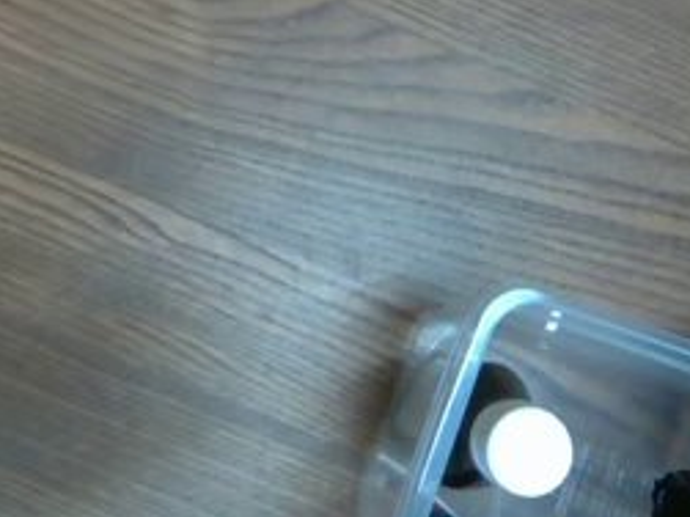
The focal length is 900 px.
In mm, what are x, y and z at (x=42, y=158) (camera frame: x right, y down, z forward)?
(-137, -45, 390)

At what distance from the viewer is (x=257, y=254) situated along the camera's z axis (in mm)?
411

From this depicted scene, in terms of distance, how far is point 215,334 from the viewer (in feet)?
1.334

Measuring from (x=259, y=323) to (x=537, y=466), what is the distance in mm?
145

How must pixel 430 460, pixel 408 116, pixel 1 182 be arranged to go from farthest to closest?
pixel 408 116, pixel 1 182, pixel 430 460

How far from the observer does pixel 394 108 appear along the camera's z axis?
42.7 centimetres

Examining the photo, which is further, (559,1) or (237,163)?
(559,1)

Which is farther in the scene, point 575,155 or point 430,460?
point 575,155

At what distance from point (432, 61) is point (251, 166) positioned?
10.2cm

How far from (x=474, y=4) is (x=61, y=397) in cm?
26.8

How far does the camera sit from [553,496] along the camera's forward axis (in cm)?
44.2

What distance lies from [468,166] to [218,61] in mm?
129

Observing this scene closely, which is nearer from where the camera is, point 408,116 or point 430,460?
point 430,460

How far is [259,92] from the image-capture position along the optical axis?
413 mm

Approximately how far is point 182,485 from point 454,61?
23.5 cm

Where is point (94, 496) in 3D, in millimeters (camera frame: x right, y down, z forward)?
(-112, 105, 394)

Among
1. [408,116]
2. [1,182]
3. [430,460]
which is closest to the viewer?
[430,460]

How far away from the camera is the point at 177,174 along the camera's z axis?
40.4 cm

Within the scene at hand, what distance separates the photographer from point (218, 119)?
1.339 feet

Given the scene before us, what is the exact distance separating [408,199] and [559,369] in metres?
0.107

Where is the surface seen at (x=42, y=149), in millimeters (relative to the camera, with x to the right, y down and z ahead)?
(-137, -49, 390)

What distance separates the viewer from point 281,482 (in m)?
0.413

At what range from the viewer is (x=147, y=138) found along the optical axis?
400 mm
